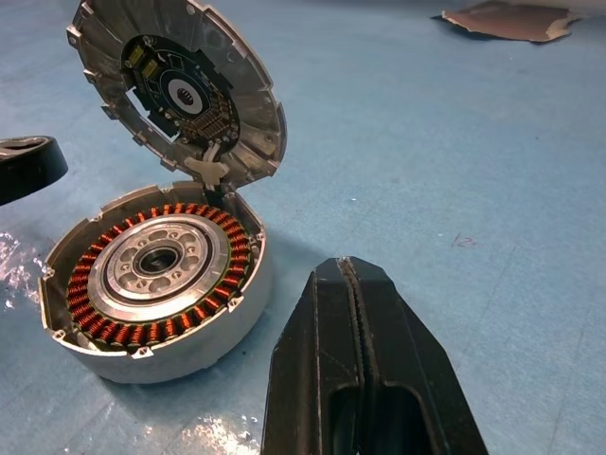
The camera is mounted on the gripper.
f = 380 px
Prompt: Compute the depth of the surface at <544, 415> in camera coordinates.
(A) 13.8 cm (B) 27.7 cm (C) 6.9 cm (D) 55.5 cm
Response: A

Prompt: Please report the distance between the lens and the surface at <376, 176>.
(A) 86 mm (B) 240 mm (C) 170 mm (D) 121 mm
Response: B

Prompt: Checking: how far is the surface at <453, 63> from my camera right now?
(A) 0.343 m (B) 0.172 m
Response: A

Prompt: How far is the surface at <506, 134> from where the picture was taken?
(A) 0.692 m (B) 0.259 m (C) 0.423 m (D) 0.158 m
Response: B

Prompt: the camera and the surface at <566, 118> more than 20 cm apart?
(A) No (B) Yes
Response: B

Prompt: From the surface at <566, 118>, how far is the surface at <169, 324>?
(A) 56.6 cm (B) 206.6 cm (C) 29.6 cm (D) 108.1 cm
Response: C

